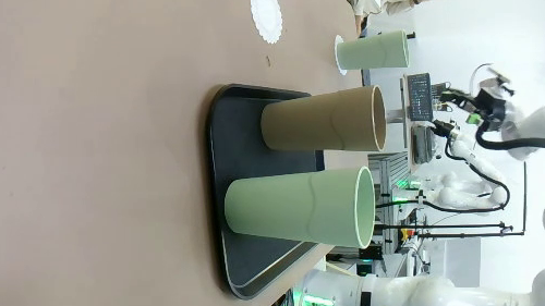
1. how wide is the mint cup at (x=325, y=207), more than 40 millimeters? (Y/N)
Y
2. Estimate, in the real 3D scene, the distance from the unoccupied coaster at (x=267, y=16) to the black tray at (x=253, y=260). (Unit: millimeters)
roughly 356 millimeters
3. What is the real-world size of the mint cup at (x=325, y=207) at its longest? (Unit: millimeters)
About 173 millimeters, I think.
